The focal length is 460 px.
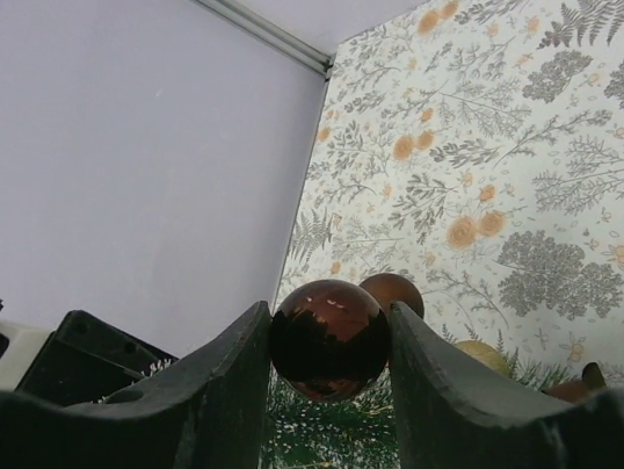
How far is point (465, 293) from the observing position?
512 millimetres

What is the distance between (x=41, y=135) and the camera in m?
0.695

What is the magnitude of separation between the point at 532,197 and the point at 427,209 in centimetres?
14.6

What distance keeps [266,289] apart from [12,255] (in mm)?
428

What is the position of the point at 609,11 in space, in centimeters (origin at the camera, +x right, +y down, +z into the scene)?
(30.8, -23.1, 46.3)

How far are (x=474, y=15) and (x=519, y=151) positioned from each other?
0.233 metres

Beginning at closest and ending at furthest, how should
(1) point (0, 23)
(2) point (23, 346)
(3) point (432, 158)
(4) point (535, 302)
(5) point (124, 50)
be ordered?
(2) point (23, 346)
(4) point (535, 302)
(3) point (432, 158)
(1) point (0, 23)
(5) point (124, 50)

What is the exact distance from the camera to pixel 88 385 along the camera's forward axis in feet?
0.926

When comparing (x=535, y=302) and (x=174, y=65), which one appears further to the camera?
(x=174, y=65)

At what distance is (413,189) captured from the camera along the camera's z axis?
2.048ft

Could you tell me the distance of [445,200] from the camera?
57.2cm

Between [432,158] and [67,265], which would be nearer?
[432,158]

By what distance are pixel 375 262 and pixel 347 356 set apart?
52.9 centimetres

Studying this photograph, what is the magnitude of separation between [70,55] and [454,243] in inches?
24.83

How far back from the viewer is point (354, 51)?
2.769 ft

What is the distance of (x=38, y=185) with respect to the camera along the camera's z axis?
69.5cm

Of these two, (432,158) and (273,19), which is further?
(273,19)

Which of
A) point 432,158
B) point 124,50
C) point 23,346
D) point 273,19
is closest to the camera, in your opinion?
point 23,346

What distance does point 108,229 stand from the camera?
0.750m

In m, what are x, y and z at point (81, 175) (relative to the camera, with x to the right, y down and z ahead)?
(-0.359, -0.091, 0.727)

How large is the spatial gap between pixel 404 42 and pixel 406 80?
0.078 metres

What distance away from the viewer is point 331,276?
2.370ft

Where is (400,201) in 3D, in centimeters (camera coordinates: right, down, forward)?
(12.6, -4.6, 64.0)
